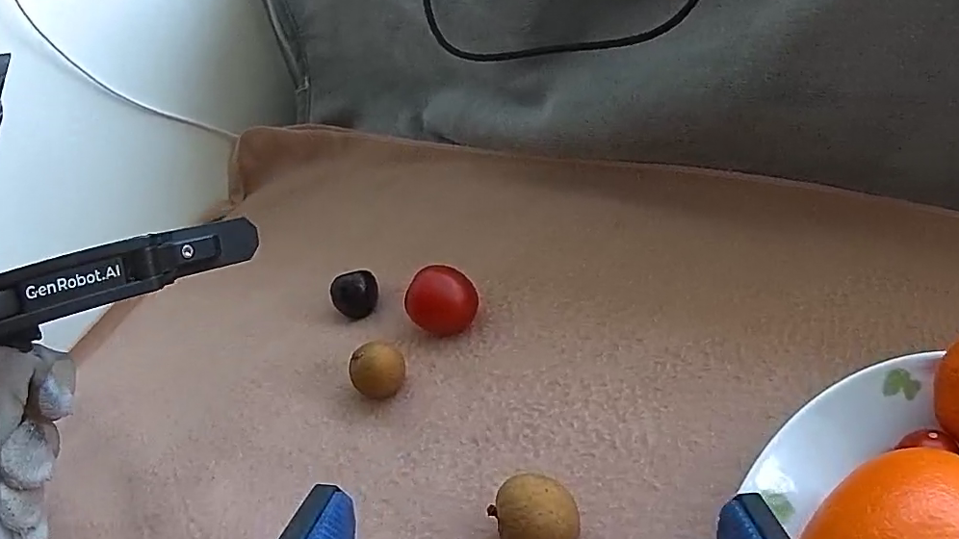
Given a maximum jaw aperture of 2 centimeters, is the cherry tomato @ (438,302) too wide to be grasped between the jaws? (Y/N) Y
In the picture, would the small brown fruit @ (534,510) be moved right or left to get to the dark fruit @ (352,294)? left
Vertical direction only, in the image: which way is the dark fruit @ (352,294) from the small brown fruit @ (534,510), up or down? up
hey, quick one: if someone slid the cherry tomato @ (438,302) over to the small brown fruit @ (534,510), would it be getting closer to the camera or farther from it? closer
